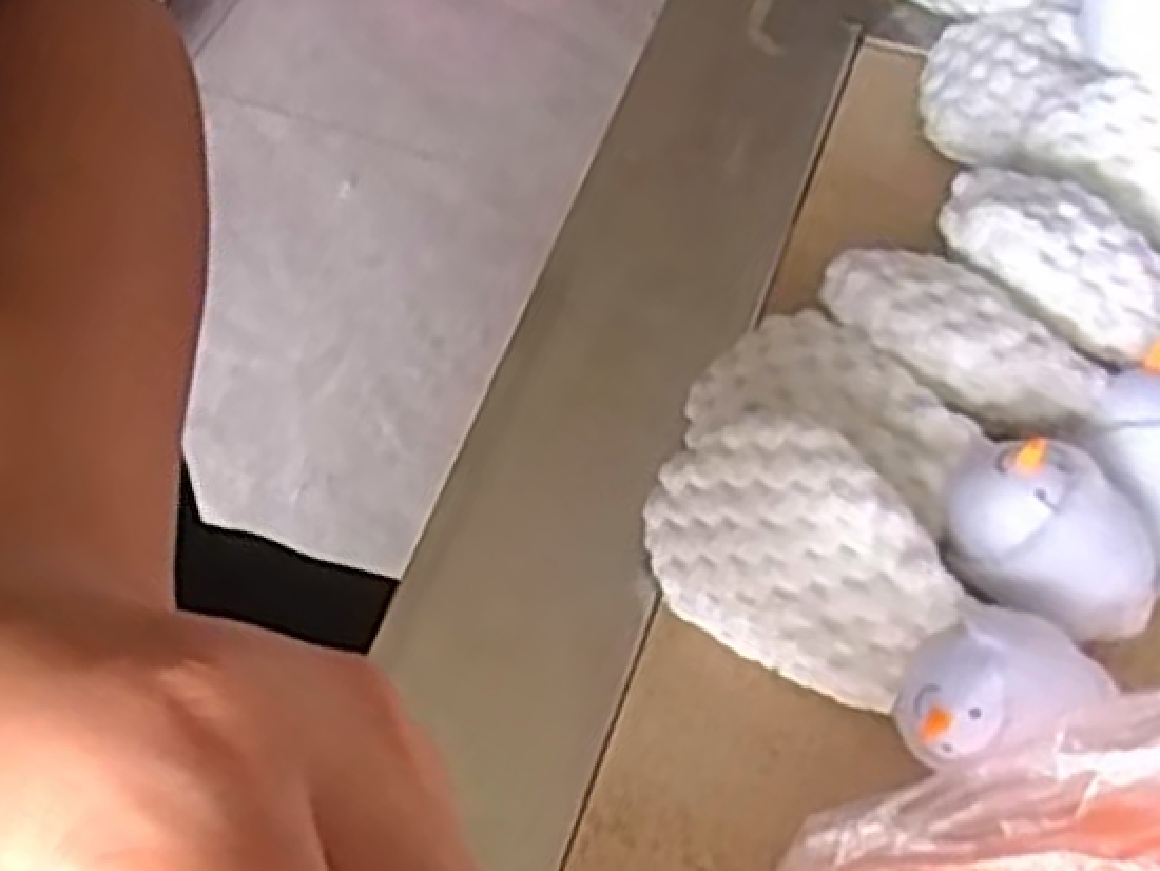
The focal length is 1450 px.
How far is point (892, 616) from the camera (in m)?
0.247
